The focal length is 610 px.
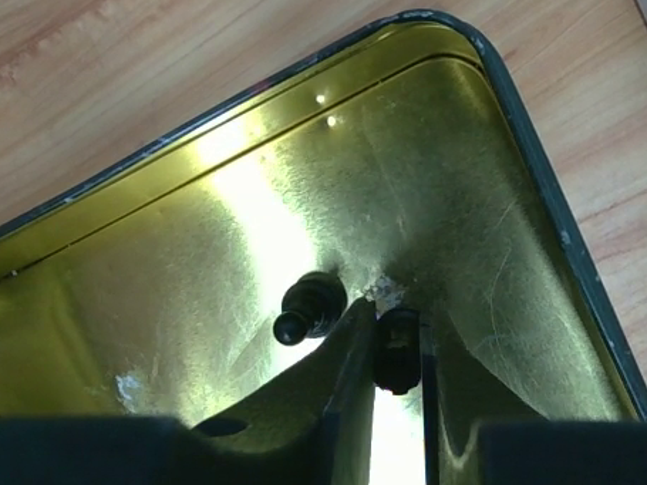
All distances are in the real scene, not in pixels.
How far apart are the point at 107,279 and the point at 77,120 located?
4.5cm

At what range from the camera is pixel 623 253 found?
5.71 inches

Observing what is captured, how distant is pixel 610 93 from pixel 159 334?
0.137 meters

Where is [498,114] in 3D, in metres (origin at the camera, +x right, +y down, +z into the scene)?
(0.043, -0.032, 0.146)

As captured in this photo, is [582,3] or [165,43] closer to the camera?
[582,3]

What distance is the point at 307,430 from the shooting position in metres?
0.073

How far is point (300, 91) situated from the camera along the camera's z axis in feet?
0.439

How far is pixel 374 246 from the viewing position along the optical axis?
0.524 ft

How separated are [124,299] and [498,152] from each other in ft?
0.363

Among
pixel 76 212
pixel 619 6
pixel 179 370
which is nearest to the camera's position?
pixel 619 6

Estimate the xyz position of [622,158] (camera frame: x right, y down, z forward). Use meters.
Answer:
(0.074, -0.021, 0.142)

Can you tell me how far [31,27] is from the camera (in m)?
0.181

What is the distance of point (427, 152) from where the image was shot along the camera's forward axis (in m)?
0.152

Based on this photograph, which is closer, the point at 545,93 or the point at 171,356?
the point at 545,93

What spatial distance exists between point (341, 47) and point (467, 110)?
0.055 metres

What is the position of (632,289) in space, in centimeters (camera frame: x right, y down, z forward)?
(7.9, 1.2, 14.6)

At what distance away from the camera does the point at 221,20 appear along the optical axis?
0.545 feet

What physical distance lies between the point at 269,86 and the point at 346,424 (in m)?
0.058

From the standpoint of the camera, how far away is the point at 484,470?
32mm

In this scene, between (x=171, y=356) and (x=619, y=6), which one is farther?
(x=171, y=356)

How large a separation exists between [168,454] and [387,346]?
107mm

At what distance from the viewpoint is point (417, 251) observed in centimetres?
15.7

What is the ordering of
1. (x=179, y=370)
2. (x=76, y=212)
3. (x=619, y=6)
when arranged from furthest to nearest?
1. (x=179, y=370)
2. (x=76, y=212)
3. (x=619, y=6)
